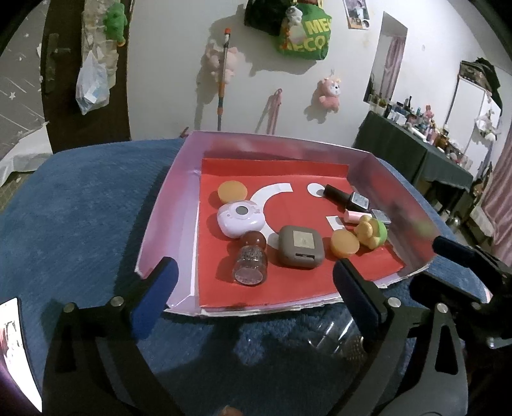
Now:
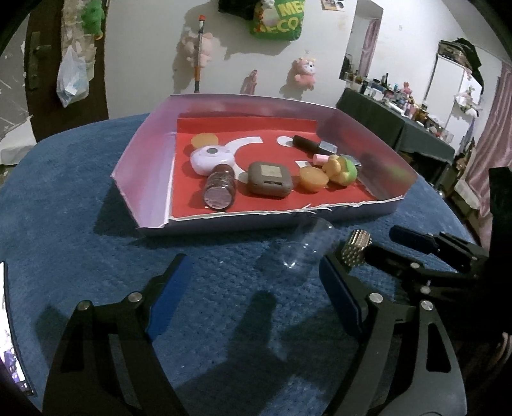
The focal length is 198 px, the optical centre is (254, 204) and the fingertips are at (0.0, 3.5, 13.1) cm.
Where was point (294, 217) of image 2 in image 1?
[324, 306]
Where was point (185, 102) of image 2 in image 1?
[210, 138]
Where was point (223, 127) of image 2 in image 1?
[251, 170]
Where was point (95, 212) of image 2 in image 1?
[113, 269]
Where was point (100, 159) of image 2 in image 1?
[115, 196]
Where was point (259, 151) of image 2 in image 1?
[289, 203]
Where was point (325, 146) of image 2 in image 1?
[357, 199]
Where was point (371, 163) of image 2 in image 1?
[399, 217]
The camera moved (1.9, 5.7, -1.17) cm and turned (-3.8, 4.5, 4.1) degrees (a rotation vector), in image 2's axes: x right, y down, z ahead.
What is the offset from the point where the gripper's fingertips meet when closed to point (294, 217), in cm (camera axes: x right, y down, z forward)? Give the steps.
Same point in image 1: (324, 306)
Lens distortion: too large to triangulate
Estimated depth ~ 15.8 cm
Right of the camera = (x - centre x) * depth / focal length = (294 - 254) * 15.8 / 198 = 3.2 cm
Down from the camera = (y - centre y) * depth / focal length = (217 - 204) * 15.8 / 198 = 1.0 cm
Offset = (right, down, depth) - fingertips = (3.2, 1.0, 15.8) - (0.0, 3.5, 13.1) = (3.2, -2.5, 2.7) cm
Between the fingers? no
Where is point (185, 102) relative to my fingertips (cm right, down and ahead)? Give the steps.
Same point in image 1: (210, 138)
Lens distortion: too large to triangulate
Estimated depth ~ 26.8 cm
Right of the camera ~ -10.8 cm
Down from the camera ~ -16.1 cm
Offset = (right, down, depth) - fingertips = (-10.8, -16.1, 26.8) - (0.0, 3.5, 13.1) = (-10.8, -19.6, 13.7) cm
Between the fingers? no
